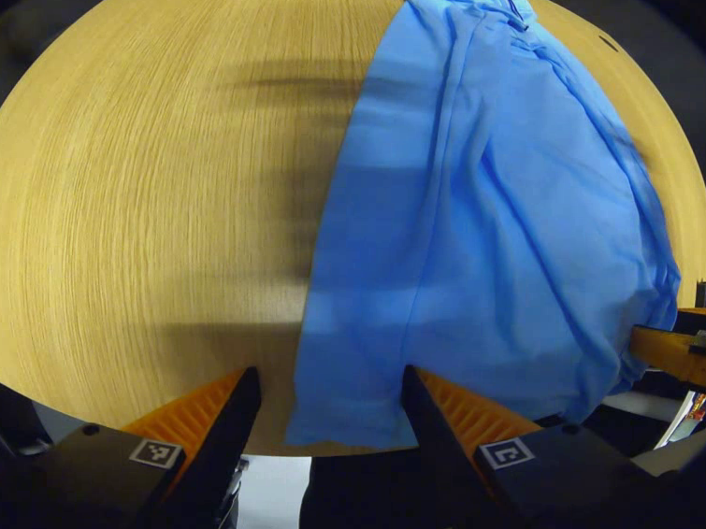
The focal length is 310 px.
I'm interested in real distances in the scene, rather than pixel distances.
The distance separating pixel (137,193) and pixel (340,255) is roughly 121 mm.
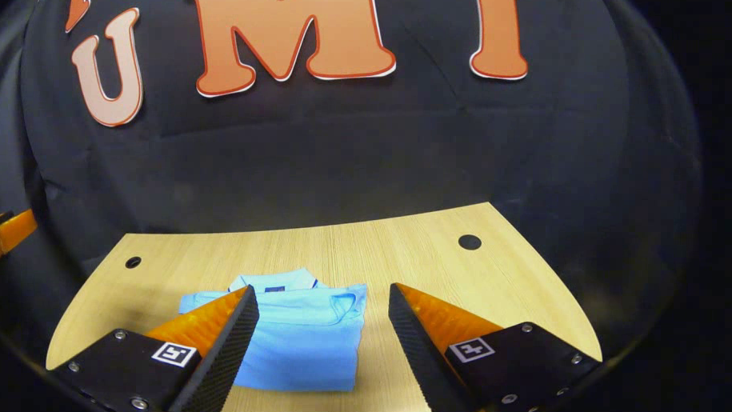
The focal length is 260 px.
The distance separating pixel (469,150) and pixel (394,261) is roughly 303 mm.
